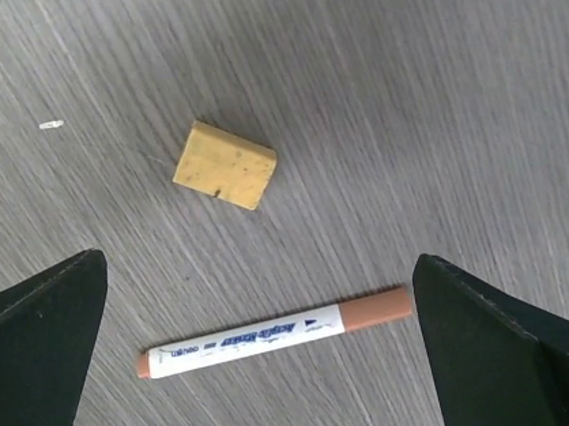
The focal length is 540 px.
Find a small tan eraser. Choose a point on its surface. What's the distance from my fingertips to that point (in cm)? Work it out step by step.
Where the fingertips would meet: at (257, 262), depth: about 14.9 cm
Small tan eraser: at (223, 164), depth: about 18.9 cm
Ahead = object depth - fingertip depth = 18.9 - 14.9 = 4.0 cm
Right of the fingertips: about -1.3 cm
Down from the fingertips: about -3.0 cm
Total distance = sqrt(ahead^2 + right^2 + down^2) = sqrt(4.0^2 + (-1.3)^2 + (-3.0)^2) = 5.2 cm
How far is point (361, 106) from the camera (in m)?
0.20
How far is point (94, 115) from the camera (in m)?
0.19
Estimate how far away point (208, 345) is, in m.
0.23
